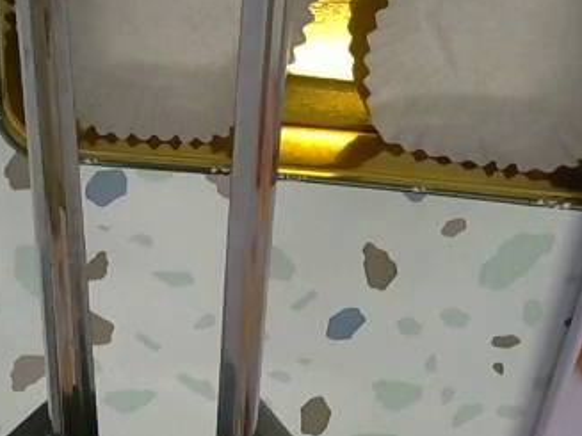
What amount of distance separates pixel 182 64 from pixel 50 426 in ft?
0.439

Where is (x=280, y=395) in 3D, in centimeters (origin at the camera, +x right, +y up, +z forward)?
(-0.4, -7.0, 27.1)

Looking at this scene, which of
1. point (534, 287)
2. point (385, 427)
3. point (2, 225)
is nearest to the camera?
point (2, 225)

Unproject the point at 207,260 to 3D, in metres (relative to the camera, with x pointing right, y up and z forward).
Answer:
(-0.030, -0.015, 0.243)

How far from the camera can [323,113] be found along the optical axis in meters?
0.196

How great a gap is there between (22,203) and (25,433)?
141mm

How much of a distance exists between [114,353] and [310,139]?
121mm

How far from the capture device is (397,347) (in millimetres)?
264

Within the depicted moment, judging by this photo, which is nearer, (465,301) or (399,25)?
(399,25)

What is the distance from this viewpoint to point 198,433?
0.908 feet

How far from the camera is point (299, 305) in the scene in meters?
0.253

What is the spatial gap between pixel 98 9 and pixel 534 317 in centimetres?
18.3

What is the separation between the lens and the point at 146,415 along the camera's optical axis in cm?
27.1

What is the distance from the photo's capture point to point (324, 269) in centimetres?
24.8

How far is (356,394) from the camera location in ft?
0.893

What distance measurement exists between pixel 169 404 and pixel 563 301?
0.497 ft

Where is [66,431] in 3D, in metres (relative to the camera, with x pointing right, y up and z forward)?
(-0.037, -0.035, 0.109)

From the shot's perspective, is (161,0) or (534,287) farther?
(534,287)

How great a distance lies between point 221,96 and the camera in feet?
0.719

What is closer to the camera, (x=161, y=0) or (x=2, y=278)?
(x=161, y=0)

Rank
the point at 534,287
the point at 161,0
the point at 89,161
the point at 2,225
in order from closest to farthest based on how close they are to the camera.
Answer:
the point at 89,161 → the point at 161,0 → the point at 2,225 → the point at 534,287

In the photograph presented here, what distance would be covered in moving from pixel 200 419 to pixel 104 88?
0.137 m

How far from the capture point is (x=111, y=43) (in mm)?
210
